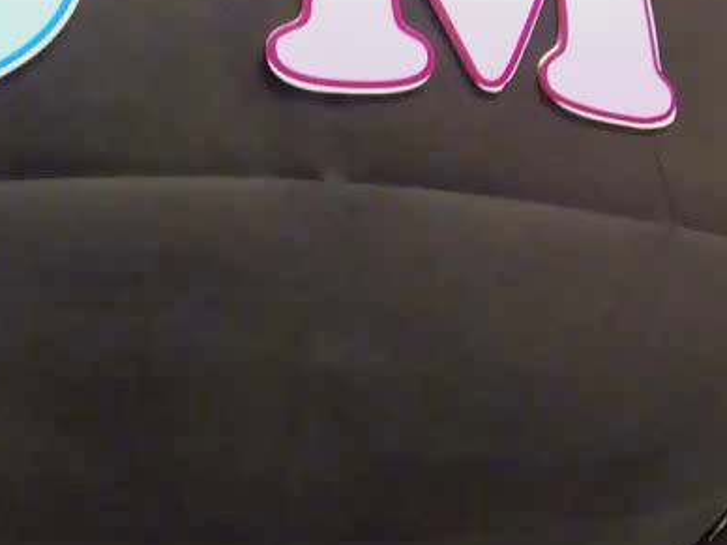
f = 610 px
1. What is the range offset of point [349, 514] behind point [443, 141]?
Point [349, 514] sits 2.8 in further back.
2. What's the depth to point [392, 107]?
Approximately 15.3 in.
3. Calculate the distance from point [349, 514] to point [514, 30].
They're about 17.5 in apart.
